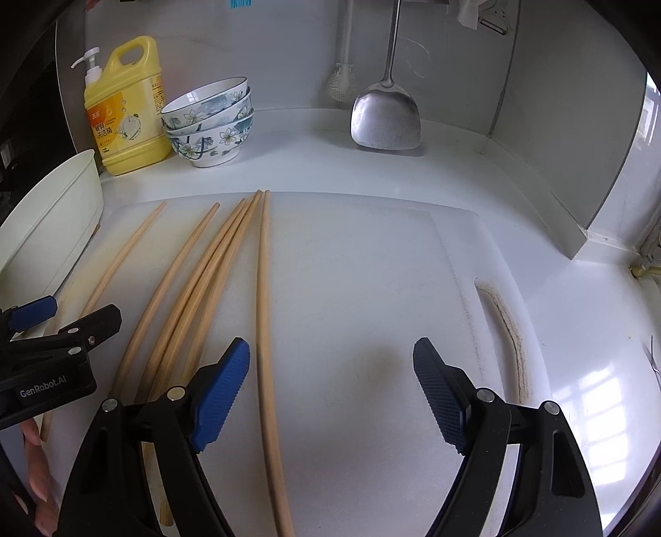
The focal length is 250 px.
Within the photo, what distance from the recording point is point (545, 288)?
0.18 m

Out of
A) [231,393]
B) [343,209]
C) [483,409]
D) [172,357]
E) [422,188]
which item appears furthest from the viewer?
[422,188]

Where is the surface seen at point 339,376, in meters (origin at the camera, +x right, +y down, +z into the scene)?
(0.003, 0.046, 0.119)

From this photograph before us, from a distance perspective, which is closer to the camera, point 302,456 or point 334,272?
point 302,456

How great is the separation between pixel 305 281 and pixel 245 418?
8.5cm

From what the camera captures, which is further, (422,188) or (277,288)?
(422,188)

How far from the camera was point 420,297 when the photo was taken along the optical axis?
151mm

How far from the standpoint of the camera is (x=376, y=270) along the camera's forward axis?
161 millimetres

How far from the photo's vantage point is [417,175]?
0.904 feet

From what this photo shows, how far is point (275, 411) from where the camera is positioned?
0.346 ft

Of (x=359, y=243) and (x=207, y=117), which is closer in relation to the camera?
(x=359, y=243)

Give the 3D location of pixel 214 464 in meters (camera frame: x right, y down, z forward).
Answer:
(-0.055, 0.084, 0.086)

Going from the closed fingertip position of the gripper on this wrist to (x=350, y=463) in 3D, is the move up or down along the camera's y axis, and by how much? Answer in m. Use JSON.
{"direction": "down", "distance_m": 0.044}

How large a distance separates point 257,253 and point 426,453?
0.509ft

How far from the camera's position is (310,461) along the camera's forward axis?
92mm

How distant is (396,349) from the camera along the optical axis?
0.422ft

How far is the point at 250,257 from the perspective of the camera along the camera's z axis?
0.533 feet

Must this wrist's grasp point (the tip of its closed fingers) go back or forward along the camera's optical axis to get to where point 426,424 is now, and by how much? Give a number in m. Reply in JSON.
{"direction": "back", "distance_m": 0.025}

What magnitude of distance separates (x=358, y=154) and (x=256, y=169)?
0.13 meters

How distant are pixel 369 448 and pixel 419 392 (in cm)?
3.8

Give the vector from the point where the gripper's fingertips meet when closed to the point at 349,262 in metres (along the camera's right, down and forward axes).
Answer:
(0.010, -0.049, 0.035)

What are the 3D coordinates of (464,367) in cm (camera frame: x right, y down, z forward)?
(7.4, 4.8, 12.3)

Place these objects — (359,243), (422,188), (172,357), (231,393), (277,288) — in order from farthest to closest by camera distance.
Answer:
(422,188), (359,243), (277,288), (172,357), (231,393)

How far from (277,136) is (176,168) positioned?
158 millimetres

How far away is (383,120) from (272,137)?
0.17 meters

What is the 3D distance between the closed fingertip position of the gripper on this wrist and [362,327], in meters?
0.02

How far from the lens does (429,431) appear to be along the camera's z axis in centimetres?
10.2
